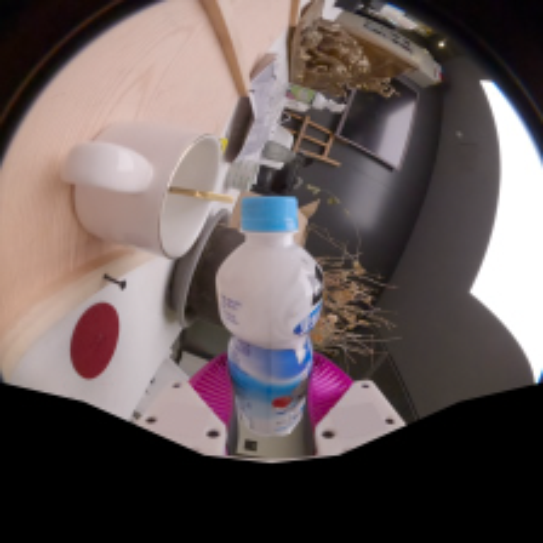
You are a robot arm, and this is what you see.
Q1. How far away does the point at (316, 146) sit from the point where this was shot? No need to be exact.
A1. 209 cm

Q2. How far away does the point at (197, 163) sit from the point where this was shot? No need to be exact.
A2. 14 cm

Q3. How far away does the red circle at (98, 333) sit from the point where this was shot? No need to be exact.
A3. 15 cm

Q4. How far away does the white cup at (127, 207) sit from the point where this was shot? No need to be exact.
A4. 8 cm

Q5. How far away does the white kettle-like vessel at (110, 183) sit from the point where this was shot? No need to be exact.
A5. 6 cm

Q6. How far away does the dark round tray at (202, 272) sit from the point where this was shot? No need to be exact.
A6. 37 cm

